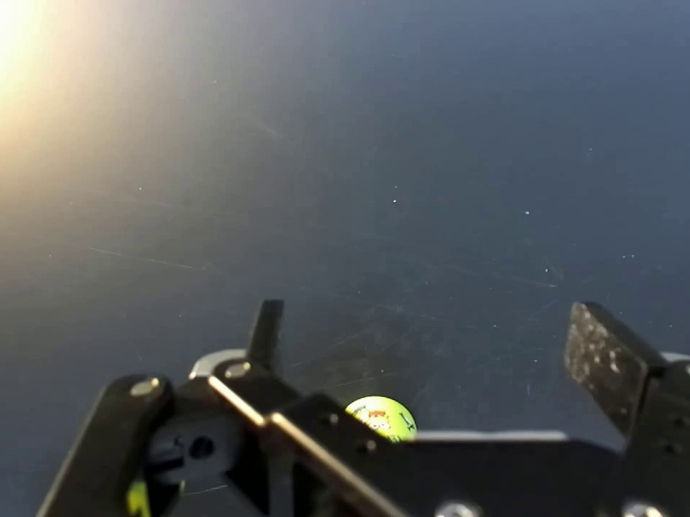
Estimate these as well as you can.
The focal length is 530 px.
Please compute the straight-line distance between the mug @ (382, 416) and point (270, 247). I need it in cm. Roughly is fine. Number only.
20
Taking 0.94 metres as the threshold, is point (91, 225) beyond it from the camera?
no
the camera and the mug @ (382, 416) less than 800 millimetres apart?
yes
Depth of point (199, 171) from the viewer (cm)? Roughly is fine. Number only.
48
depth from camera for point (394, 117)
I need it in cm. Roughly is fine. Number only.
46
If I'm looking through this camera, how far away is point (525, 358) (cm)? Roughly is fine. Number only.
53
